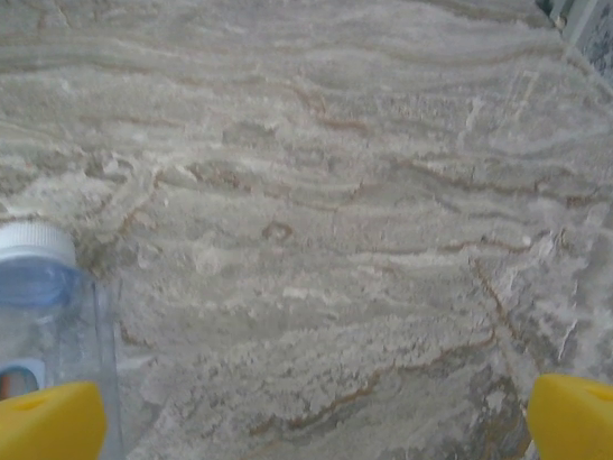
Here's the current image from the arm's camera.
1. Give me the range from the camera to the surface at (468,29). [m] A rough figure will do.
0.35 m
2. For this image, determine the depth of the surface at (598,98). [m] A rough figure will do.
0.29 m
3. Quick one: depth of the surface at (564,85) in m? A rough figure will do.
0.30 m
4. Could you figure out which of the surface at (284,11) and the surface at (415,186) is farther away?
the surface at (284,11)
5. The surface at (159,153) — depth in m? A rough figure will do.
0.25 m
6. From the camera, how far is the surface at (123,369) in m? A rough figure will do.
0.17 m
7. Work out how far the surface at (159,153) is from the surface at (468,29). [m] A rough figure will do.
0.26 m
